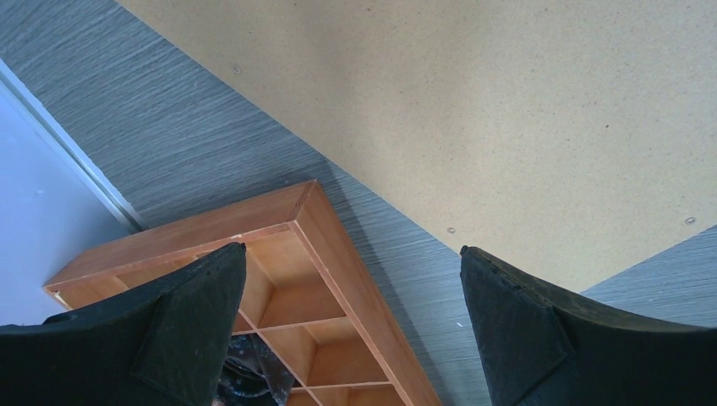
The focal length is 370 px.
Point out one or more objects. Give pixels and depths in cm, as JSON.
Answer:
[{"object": "fibreboard", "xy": [465, 110], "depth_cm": 21.0}]

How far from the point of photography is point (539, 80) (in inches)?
7.63

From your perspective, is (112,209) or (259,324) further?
(112,209)

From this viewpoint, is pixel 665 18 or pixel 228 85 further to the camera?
pixel 228 85

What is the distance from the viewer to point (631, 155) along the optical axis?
209 mm

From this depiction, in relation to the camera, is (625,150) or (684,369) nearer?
(684,369)

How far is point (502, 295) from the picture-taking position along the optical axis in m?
0.105

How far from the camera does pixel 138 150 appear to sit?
268 mm

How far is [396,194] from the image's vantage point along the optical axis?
0.251 meters

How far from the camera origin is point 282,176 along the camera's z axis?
25.9cm

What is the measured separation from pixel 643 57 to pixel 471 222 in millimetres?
130

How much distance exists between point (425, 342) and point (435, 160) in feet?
0.625

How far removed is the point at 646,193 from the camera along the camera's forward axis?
22.0cm

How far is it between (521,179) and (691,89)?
0.300 feet

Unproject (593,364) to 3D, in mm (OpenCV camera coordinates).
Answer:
(43, 29, 65)

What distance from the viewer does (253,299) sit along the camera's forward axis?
11.46 inches

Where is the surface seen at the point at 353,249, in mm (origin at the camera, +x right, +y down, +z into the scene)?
(-3, 34, 282)

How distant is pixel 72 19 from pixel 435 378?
0.414m
